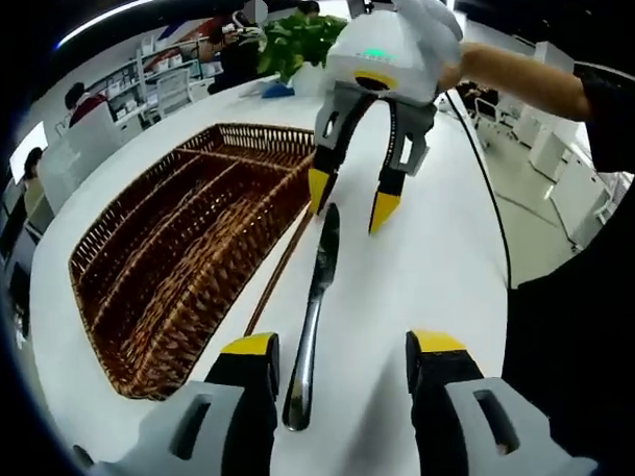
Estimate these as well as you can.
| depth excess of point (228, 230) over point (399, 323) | 6cm. |
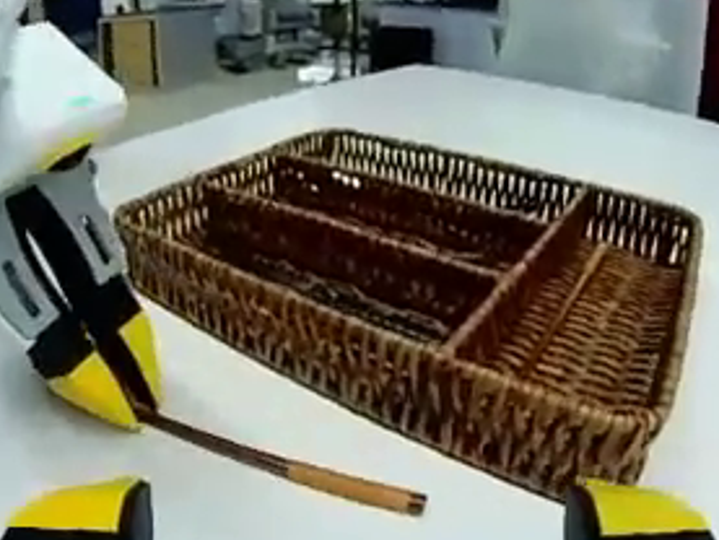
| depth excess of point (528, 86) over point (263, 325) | 75cm. |
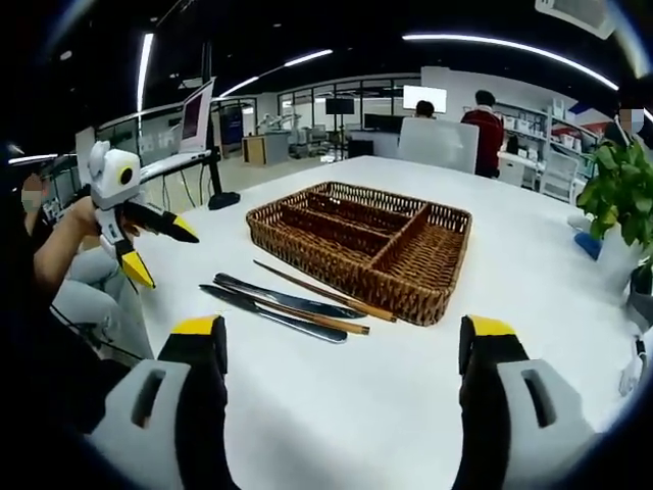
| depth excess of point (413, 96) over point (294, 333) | 231cm. |
